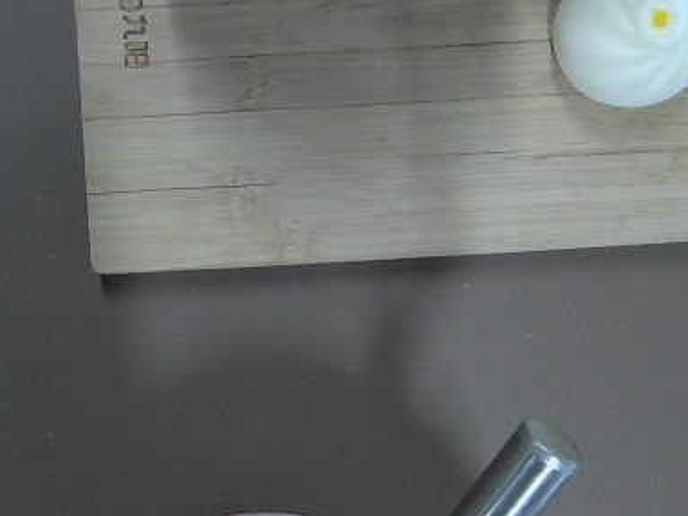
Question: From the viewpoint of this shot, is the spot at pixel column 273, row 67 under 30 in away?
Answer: Yes

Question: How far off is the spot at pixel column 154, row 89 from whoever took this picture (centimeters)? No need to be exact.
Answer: I'd say 33 cm.

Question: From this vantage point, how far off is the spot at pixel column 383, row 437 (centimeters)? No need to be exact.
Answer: I'd say 36 cm.

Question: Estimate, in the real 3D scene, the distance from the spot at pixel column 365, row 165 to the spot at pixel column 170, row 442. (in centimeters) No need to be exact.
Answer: My estimate is 14 cm.

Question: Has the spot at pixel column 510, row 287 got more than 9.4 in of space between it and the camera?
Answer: Yes

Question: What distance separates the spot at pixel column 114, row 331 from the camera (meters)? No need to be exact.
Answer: 0.35 m.

